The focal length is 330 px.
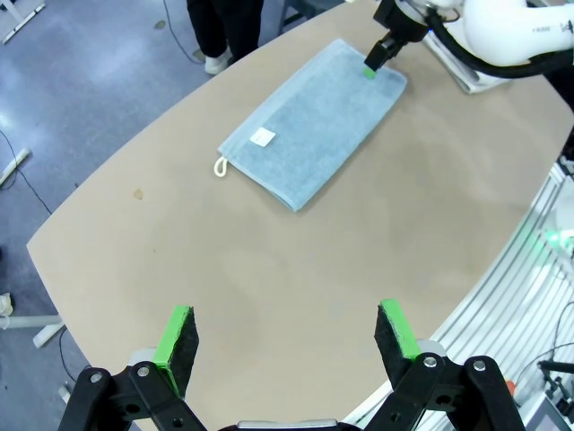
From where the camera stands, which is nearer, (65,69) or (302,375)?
(302,375)

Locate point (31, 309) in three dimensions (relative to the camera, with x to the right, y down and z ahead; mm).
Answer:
(-1334, 461, 1293)

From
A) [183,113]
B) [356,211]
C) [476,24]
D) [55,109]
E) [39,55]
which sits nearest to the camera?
[476,24]

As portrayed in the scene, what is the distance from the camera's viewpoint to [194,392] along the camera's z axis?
447mm

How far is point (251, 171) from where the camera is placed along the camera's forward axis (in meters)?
0.526

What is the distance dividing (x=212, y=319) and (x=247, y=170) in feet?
0.800

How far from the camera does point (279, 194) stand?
515 millimetres

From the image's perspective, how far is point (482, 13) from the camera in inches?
10.66

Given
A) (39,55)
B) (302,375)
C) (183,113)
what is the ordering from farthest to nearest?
(39,55)
(183,113)
(302,375)

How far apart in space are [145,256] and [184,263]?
0.224 ft

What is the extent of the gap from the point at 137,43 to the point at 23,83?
37.43 inches

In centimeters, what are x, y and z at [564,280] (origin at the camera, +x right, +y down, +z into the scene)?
(74.6, 15.8, 62.8)

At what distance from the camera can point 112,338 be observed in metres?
0.462

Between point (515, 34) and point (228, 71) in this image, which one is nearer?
point (515, 34)

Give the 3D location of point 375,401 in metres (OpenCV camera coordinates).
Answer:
(0.178, 0.359, 0.563)

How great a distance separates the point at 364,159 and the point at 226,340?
37.0 centimetres

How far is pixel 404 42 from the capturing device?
1.533ft

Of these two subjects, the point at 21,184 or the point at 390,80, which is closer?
the point at 390,80

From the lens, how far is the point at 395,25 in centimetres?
43.5

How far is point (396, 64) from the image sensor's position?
0.586 meters

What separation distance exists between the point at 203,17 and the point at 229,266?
1.173 metres

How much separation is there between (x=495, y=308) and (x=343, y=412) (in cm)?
43.1

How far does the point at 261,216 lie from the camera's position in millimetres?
511
